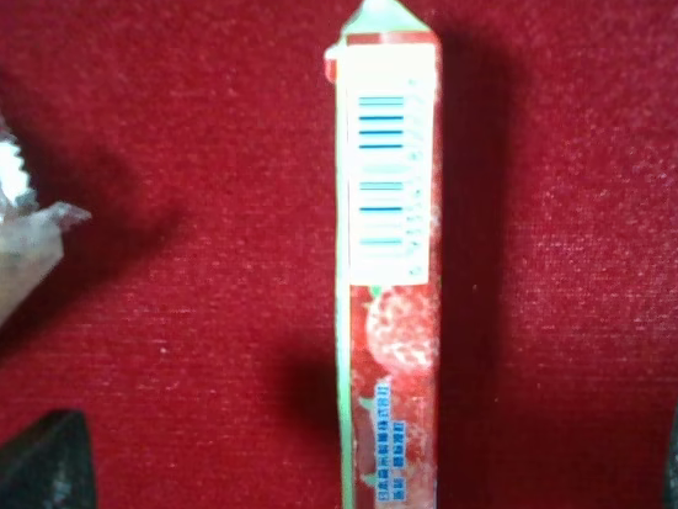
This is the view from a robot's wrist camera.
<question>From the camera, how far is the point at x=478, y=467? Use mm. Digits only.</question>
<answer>168</answer>
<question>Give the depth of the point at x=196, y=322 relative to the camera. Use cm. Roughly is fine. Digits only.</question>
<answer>16</answer>
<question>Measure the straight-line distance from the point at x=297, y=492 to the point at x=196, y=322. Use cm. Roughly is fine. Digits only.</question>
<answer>5</answer>
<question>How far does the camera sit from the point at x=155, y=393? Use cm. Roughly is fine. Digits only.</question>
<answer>17</answer>
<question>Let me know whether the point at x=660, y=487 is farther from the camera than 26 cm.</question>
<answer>no</answer>
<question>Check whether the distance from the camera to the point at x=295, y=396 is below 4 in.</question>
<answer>no</answer>
